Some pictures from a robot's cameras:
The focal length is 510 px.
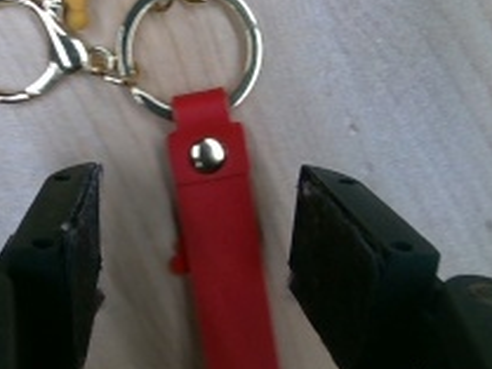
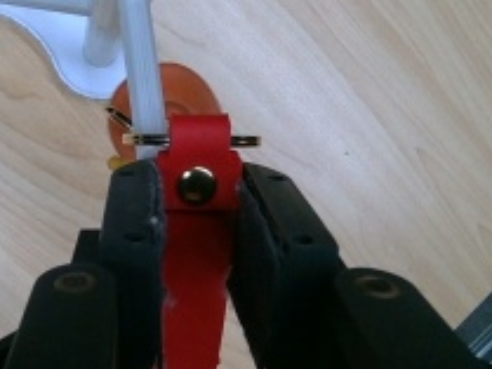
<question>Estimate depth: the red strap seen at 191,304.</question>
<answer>0.103 meters.</answer>
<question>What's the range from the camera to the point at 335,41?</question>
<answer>That's 0.351 meters.</answer>
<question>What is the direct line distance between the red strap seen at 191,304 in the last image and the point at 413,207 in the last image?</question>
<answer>Approximately 0.308 meters.</answer>
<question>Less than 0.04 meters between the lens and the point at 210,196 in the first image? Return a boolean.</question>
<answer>false</answer>
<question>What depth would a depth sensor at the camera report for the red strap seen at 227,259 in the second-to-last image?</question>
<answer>0.097 meters or so.</answer>
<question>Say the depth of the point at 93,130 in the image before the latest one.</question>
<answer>I'd estimate 0.110 meters.</answer>
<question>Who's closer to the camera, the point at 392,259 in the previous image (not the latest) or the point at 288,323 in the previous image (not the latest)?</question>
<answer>I'd say the point at 392,259 in the previous image (not the latest).</answer>
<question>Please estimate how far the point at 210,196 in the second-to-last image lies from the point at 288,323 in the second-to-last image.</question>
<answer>approx 0.048 meters</answer>
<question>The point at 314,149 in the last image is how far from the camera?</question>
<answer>Around 0.356 meters.</answer>
